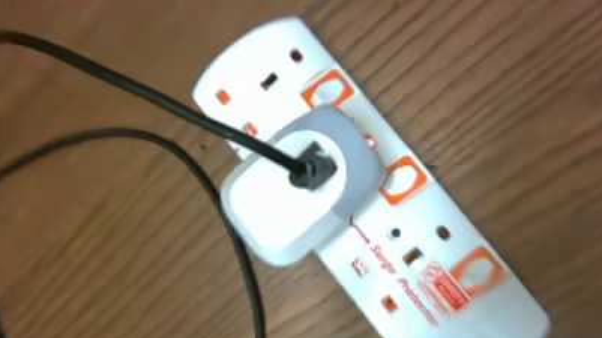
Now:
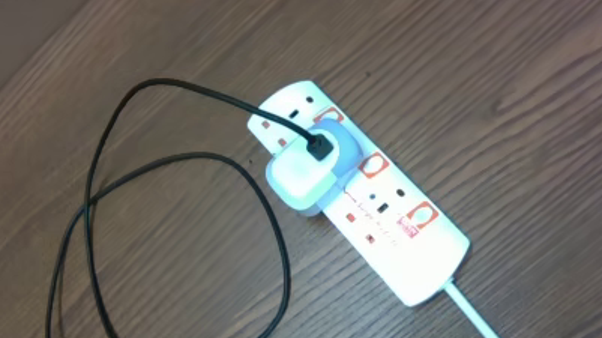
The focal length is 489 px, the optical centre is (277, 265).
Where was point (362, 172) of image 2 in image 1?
[382, 193]
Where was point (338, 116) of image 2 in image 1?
[343, 88]
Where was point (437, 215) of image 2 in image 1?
[500, 273]
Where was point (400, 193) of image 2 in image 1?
[442, 232]
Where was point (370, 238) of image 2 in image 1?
[389, 302]
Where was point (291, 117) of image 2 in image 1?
[266, 89]
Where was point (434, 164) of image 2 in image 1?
[498, 173]
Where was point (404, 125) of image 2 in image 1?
[453, 101]
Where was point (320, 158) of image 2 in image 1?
[314, 188]
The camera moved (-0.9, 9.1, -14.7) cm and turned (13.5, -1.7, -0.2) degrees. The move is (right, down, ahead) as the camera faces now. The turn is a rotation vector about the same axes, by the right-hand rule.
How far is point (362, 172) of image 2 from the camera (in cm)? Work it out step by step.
In image 1: (382, 193)
Lens distortion: small
Without the rotation = (382, 193) rotated by (-13.5, 1.7, 0.2) degrees = (397, 309)
Disparity in y = 309 − 172 = 137 px
Pixels from centre = 309 − 265 = 44 px
Depth = (focal length × move down − pixels from centre × move ahead) ÷ disparity = (489 × 9.1 − 44 × (-14.7)) ÷ 137 = (4449.9 − (-646.8)) ÷ 137 = 5096.7 ÷ 137 = 37.2 cm
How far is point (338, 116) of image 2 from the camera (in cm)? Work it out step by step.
In image 1: (343, 88)
Lens distortion: small
Without the rotation = (343, 88) rotated by (-13.5, 1.7, 0.2) degrees = (354, 210)
Disparity in y = 210 − 116 = 94 px
Pixels from centre = 210 − 265 = -55 px
Depth = (focal length × move down − pixels from centre × move ahead) ÷ disparity = (489 × 9.1 − (-55) × (-14.7)) ÷ 94 = (4449.9 − 808.5) ÷ 94 = 3641.4 ÷ 94 = 38.7 cm
